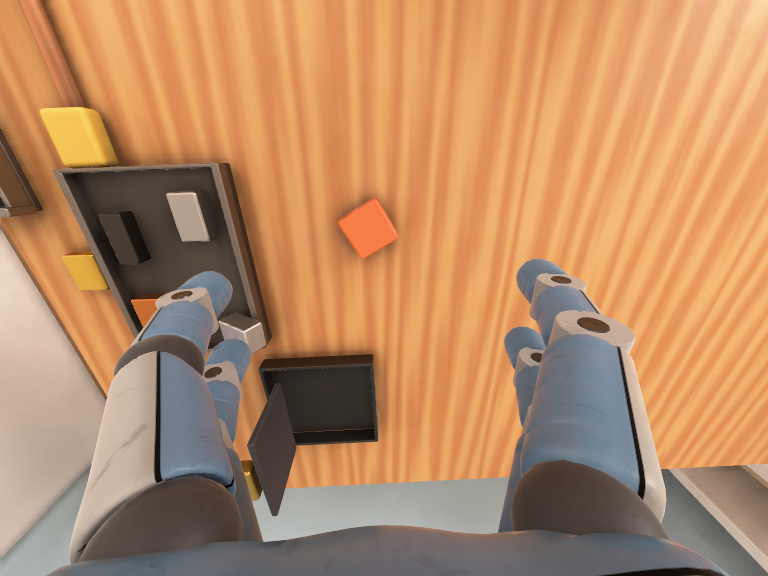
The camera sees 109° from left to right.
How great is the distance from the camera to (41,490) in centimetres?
110.5

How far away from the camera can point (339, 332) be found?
0.377 meters

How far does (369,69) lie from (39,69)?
305mm

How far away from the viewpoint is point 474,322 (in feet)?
1.235

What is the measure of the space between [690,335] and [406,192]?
464mm

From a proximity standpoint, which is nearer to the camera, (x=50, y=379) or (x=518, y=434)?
(x=518, y=434)

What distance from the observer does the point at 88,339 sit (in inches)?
14.60

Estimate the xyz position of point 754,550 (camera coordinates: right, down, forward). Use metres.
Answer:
(1.074, 0.761, 0.790)

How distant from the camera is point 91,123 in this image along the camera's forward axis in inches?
9.97

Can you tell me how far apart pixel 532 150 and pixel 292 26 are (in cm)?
26.0

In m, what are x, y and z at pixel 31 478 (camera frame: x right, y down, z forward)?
(-1.392, 0.752, 1.076)

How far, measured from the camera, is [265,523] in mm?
1051

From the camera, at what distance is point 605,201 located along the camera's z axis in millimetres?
314

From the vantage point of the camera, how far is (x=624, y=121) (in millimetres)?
282

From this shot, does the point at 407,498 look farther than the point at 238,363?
Yes

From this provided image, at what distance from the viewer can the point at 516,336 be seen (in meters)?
0.135

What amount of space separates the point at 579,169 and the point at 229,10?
1.223ft

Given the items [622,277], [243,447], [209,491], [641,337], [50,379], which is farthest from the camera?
[50,379]

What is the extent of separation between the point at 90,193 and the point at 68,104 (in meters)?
0.080

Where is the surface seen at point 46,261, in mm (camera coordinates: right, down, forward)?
(-403, -32, 325)

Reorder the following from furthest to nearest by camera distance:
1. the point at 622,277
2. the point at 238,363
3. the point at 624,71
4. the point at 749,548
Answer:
the point at 749,548 → the point at 622,277 → the point at 624,71 → the point at 238,363

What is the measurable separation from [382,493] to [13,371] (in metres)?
1.506

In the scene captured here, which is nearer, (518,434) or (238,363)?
(238,363)
